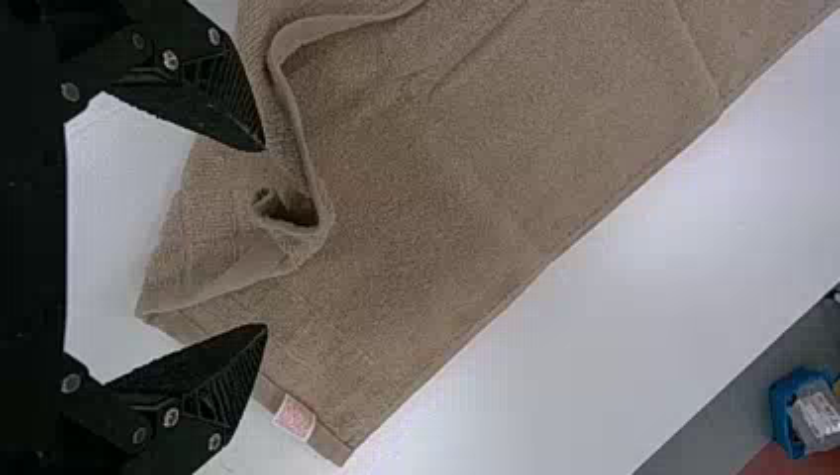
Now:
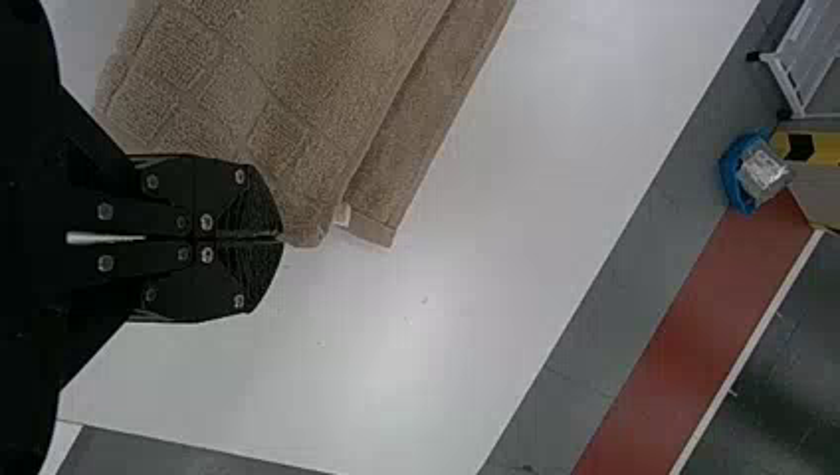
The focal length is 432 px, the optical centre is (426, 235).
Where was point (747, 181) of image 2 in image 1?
[799, 421]
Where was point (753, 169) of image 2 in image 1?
[809, 411]
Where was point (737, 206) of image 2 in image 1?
[783, 445]
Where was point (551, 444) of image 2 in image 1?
out of view
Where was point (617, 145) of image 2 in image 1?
[606, 425]
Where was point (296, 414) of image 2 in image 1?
out of view
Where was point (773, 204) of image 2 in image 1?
[830, 456]
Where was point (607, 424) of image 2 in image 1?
out of view
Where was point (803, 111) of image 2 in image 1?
out of view
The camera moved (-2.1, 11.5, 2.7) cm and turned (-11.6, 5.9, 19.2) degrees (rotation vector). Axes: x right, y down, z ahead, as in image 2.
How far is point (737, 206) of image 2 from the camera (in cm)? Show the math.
Same point in image 1: (783, 445)
Lens distortion: small
With the camera's turn undone = (783, 445) rotated by (11.6, -5.9, -19.2) degrees = (729, 232)
Shift in y = 232 − 206 = 26 px
Pixels from centre = 232 − 235 = -3 px
Depth = (focal length × move down − pixels from centre × move ahead) / shift = (432 × 11.5 − (-3) × 2.7) / 26 = (4968 − (-8.1)) / 26 = 4976.1 / 26 = 191.4 cm
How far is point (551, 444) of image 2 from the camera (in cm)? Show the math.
Same point in image 1: out of view, so can't triangulate
Depth ≈ 181.6 cm
